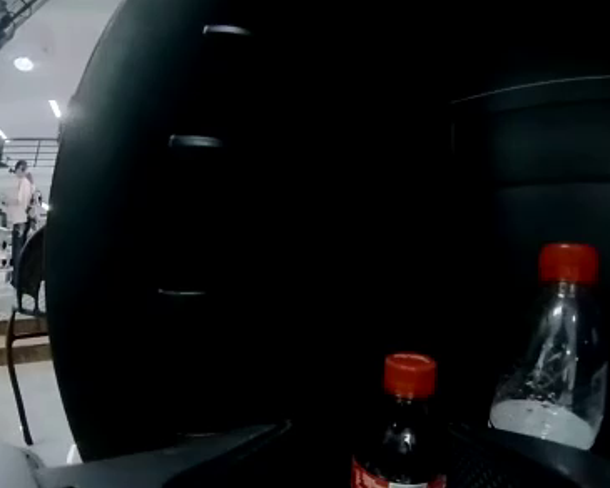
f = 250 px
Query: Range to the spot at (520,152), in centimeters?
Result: 20.9 cm
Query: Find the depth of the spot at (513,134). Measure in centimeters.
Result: 21.6 cm
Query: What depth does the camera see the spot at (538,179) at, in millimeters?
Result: 191 mm
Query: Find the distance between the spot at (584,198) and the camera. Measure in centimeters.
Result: 15.1 cm
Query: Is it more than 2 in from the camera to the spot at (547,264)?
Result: yes
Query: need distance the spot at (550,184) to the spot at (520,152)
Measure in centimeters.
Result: 4.9 cm
